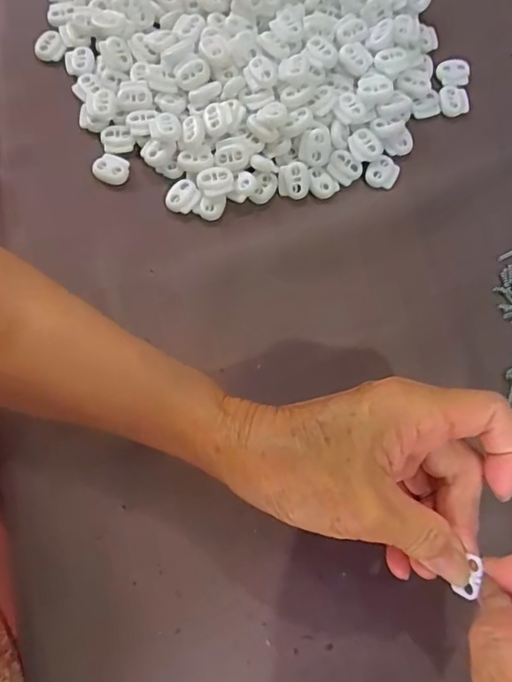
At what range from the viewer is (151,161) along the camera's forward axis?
1.036 ft

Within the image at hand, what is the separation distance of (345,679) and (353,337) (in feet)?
0.573

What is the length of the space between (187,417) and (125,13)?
283 mm

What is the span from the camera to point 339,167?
31.9 centimetres

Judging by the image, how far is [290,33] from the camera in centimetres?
32.1

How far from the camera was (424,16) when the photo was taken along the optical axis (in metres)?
0.350

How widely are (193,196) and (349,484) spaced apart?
0.196m

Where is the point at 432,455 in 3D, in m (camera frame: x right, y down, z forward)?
(0.080, 0.052, 0.228)

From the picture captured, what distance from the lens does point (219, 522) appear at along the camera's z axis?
0.266m

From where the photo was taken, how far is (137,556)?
0.857ft

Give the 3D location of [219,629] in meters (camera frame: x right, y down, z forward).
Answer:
(-0.018, 0.144, 0.254)

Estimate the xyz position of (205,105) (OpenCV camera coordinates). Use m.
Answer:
(-0.031, -0.148, 0.319)

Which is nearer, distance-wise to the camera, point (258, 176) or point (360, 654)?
point (360, 654)

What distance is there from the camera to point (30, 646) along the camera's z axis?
25.8cm

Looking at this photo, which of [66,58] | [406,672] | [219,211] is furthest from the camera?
[66,58]

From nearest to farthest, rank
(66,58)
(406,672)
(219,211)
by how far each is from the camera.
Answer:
1. (406,672)
2. (219,211)
3. (66,58)

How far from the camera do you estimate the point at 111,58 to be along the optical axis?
1.079 ft

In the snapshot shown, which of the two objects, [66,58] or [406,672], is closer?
[406,672]

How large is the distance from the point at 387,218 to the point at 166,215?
0.137 meters

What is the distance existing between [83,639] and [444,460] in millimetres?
198

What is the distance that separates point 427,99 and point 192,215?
0.572 ft

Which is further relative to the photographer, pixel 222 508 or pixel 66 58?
pixel 66 58

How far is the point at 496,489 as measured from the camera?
221mm
